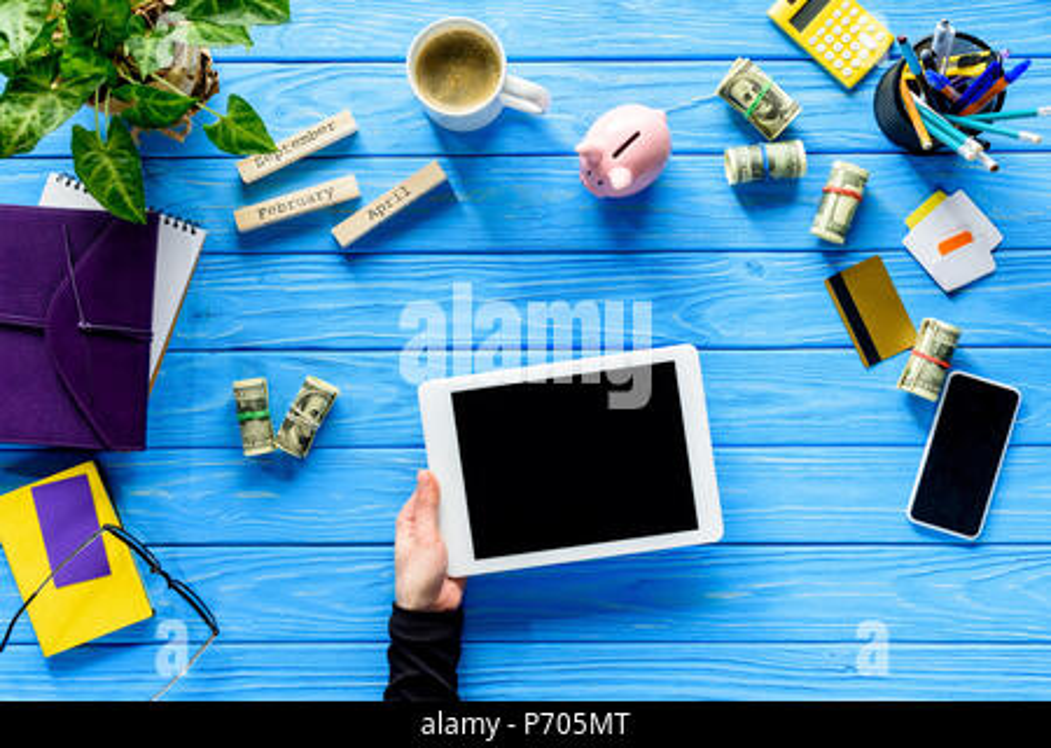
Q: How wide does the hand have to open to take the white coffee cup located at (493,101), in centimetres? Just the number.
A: 8.4
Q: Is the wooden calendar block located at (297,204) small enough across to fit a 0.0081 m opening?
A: No.
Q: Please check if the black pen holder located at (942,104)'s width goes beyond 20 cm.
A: No.
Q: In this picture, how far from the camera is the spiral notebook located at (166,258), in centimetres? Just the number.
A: 86.4
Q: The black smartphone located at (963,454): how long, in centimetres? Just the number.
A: 13.8
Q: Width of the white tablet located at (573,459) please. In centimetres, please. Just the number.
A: 16.4
